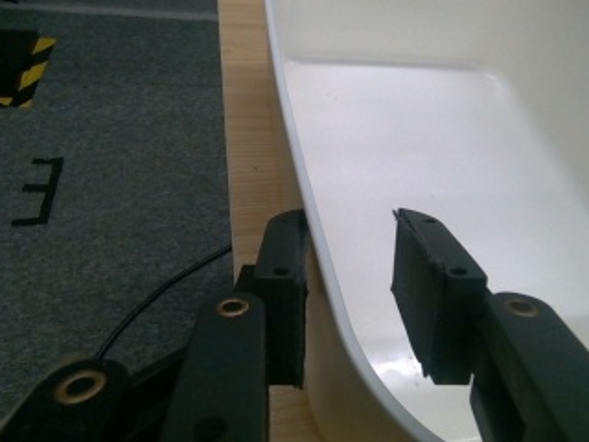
> Is the surface at (161,372) or is the surface at (411,127) the farther one from the camera?
surface at (411,127)
> Tell me if the surface at (461,107) is farther away than the surface at (507,236).
yes
> Judge whether the surface at (468,118) lies more than 40 centimetres away from the camera.
no
> Depth check: which is nearer the camera, the surface at (532,264) or the surface at (289,348)?
surface at (289,348)
